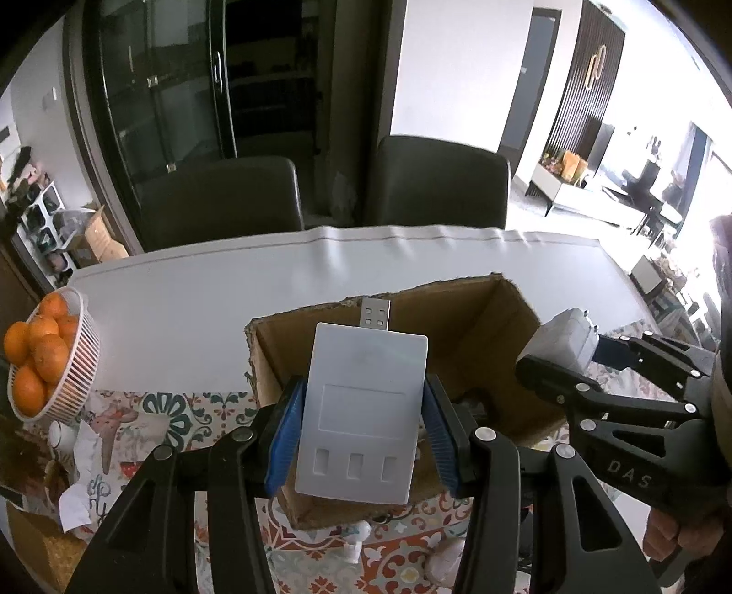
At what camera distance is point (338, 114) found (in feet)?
3.802

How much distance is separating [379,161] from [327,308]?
1.781 ft

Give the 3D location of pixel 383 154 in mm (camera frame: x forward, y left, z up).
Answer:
(593, -48, 372)

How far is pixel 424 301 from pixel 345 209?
153.4cm

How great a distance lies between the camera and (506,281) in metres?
0.242

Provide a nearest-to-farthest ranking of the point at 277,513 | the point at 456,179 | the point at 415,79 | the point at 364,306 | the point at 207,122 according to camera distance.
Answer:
the point at 364,306 → the point at 277,513 → the point at 456,179 → the point at 415,79 → the point at 207,122

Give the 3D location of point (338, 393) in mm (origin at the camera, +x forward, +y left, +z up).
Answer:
(108, 9, -33)

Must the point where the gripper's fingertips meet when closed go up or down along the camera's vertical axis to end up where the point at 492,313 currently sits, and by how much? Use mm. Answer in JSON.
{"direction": "up", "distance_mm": 32}

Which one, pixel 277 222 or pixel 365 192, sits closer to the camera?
pixel 277 222

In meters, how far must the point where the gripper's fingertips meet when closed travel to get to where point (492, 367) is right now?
0.219

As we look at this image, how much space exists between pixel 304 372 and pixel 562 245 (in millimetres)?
662

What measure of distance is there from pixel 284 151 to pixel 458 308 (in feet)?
8.652

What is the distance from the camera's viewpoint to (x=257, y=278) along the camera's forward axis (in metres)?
0.422

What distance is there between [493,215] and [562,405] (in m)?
0.706

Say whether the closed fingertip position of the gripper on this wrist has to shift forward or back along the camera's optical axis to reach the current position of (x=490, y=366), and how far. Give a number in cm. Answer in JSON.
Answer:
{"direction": "forward", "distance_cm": 16.3}

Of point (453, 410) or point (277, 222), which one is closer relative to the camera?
point (453, 410)

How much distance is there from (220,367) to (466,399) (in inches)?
12.11

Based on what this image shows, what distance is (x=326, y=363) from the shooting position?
0.363 feet

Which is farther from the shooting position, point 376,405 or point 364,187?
point 364,187

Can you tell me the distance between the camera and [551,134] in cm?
174.6

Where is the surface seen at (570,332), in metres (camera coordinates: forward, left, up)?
(0.120, -0.110, -0.012)

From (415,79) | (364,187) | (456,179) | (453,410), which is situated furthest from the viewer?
(364,187)

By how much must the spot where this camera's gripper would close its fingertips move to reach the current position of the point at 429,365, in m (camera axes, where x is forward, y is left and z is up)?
(0.206, -0.083, -0.033)

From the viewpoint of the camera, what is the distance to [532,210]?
6.961 feet

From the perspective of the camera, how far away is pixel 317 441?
10.2cm

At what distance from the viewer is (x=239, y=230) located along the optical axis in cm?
50.2

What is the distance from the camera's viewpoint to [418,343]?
0.115m
